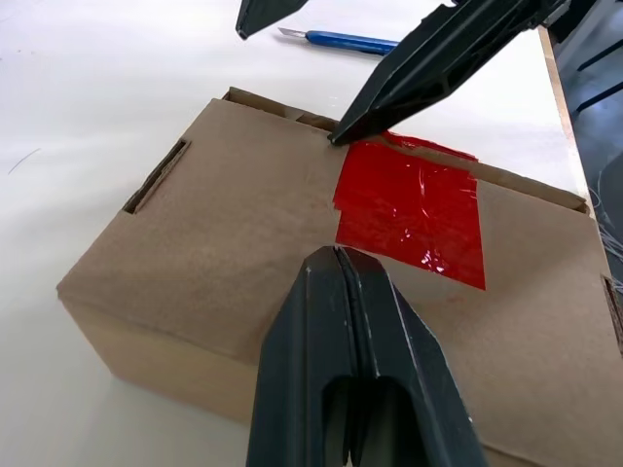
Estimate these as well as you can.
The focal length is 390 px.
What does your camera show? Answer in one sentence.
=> Dark gripper fingers are over a brown cardboard box with shiny red tape on it, on a white table with a blue-handled knife behind.
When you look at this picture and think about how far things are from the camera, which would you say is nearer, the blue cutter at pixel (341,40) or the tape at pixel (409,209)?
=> the tape
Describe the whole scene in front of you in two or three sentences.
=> A closed cardboard box sits on a white work surface, with a patch of glossy red tape across the edge of its top. Dark gripper fingers reach in from the bottom of the view, and another dark gripper reaches in from the top, with one tip at the box's edge near the tape. A blue-handled knife lies on the table behind the box, and the floor is visible past the table's edge on the right.
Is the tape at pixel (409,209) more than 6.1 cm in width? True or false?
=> false
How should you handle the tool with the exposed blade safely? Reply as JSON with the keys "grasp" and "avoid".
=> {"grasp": "hold it firmly by the handle", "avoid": "touching the blade or pointing it towards anyone"}
